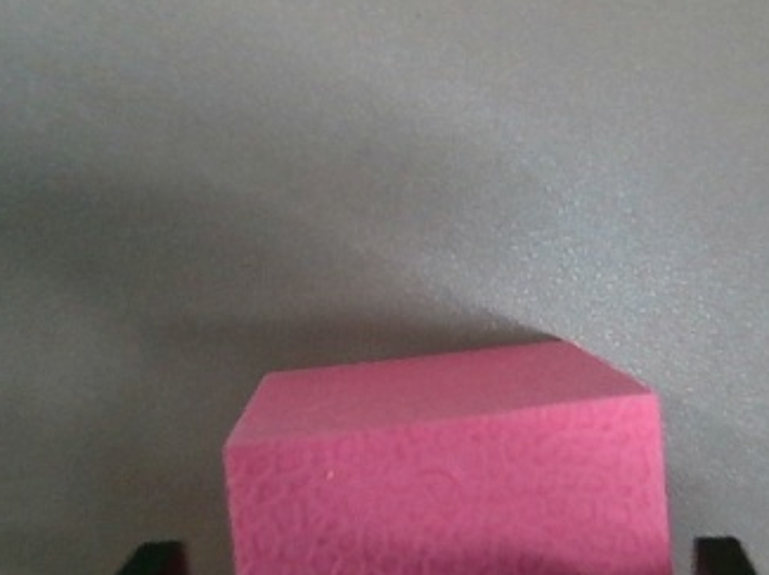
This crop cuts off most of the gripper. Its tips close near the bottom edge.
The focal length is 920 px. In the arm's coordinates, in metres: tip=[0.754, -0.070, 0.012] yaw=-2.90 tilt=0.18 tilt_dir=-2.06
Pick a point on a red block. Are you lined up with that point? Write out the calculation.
Red block: at (455, 552)
Where the gripper would land: (444, 557)
Error right in the image ≈ 0.000 m
Error up in the image ≈ 0.016 m
Image right, in the arm's axes = (cos(yaw), sin(yaw)) = (cos(-2.90), sin(-2.90)) = (-0.971, -0.239)
Image up, in the arm's axes = (-sin(yaw), cos(yaw)) = (0.239, -0.971)
Move = error right × image right + error up × image up = 0.000 × (-0.971, -0.239) + 0.016 × (0.239, -0.971) = (0.004, -0.016) m
Target = tip + move = (0.754, -0.070) + (0.004, -0.016) = (0.758, -0.086) m
Length of the move = √(0.004² + (-0.016)²) = 0.016 m
Lined up (within 0.02 m)? 0.016 < 0.02, so yes
